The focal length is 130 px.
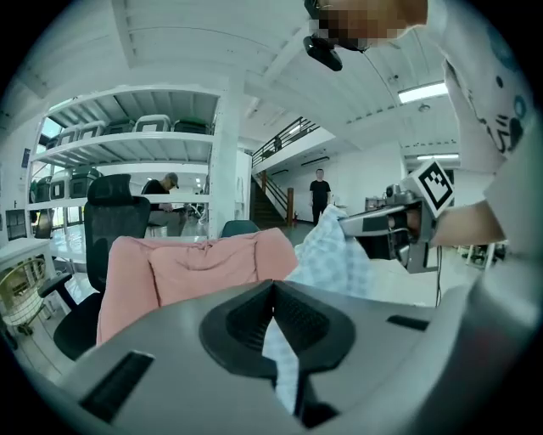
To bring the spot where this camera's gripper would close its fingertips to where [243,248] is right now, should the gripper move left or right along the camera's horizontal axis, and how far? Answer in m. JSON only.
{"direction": "left", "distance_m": 0.109}

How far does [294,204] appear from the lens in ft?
19.521

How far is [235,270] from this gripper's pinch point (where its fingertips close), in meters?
0.361

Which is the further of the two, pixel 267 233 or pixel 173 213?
pixel 173 213

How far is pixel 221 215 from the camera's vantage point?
1.314m

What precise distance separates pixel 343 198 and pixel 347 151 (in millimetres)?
1557

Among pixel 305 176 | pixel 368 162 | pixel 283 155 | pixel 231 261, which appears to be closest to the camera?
pixel 231 261

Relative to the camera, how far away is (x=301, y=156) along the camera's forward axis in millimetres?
4711

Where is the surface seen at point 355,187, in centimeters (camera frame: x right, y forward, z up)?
(263.1, 347.7, 91.0)

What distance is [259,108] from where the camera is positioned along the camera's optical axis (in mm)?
5782

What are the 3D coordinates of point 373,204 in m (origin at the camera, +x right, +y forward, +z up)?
(2.909, 3.001, 0.349)

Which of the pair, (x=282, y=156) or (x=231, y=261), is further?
(x=282, y=156)

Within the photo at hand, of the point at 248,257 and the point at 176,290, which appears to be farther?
the point at 248,257

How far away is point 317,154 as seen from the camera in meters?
4.202

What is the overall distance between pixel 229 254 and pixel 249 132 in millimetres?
8586

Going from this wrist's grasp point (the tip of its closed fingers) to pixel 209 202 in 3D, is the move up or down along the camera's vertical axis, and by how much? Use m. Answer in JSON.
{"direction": "up", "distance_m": 0.151}

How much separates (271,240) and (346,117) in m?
3.152

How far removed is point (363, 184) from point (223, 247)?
418.6 centimetres

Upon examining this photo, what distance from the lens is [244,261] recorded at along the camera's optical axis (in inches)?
17.92

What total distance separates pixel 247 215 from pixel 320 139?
9.577 ft

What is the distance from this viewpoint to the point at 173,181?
1.524 meters

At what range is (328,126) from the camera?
7.261ft

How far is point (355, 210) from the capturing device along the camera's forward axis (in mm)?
3501

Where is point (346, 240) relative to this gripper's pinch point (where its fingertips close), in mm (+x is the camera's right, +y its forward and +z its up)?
(103, 58, 20)

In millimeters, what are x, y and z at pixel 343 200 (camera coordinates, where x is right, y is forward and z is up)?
(2418, 3866, 552)

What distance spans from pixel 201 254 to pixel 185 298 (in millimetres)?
151

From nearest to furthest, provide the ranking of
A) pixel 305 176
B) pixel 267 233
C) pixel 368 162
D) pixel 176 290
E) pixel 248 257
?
pixel 176 290, pixel 248 257, pixel 267 233, pixel 368 162, pixel 305 176
